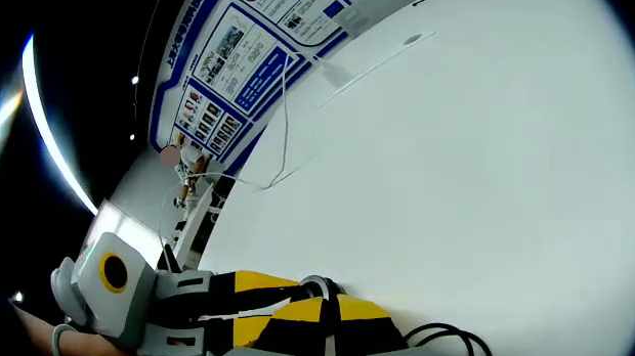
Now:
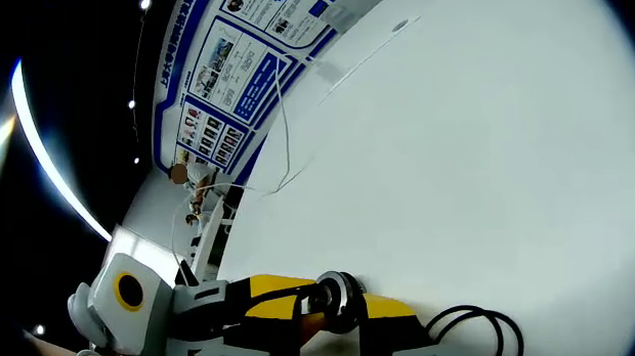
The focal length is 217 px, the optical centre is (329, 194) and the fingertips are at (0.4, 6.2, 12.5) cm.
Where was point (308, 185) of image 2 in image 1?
[302, 186]
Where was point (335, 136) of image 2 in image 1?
[335, 141]
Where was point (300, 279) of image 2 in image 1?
[285, 280]
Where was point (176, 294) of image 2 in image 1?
[159, 279]
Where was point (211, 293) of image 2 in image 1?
[195, 282]
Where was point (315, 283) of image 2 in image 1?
[299, 285]
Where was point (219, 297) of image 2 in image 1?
[203, 287]
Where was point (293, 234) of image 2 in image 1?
[281, 233]
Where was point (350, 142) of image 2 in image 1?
[349, 150]
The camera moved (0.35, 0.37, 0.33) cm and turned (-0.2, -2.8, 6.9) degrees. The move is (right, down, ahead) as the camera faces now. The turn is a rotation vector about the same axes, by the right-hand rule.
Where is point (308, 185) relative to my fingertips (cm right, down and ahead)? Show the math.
In image 1: (302, 186)
Lens distortion: small
Without the rotation = (302, 186) rotated by (0.2, 2.8, -6.9) degrees = (312, 188)
Disparity in x = 312 - 308 = 4 px, too small to triangulate
Depth ≈ 28.3 cm
Right of the camera = (x - centre x) × depth / focal length = (308 - 329) × 28.3 / 217 = -2.7 cm
Down from the camera = (y - centre y) × depth / focal length = (185 - 194) × 28.3 / 217 = -1.2 cm
From the fingertips = (right, down, depth) - fingertips = (-2.7, -1.2, 28.3) - (0.4, 6.2, 12.5) = (-3.1, -7.4, 15.8) cm
Between the fingers? no
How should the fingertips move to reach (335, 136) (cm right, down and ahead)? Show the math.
In image 1: (335, 141)
Lens distortion: small
Without the rotation = (335, 141) rotated by (0.2, 2.8, -6.9) degrees = (339, 139)
Disparity in x = 339 - 335 = 4 px, too small to triangulate
Depth ≈ 28.7 cm
Right of the camera ≈ 0.8 cm
Down from the camera ≈ -7.9 cm
From the fingertips = (right, down, depth) - fingertips = (0.8, -7.9, 28.7) - (0.4, 6.2, 12.5) = (0.4, -14.1, 16.2) cm
Between the fingers? no
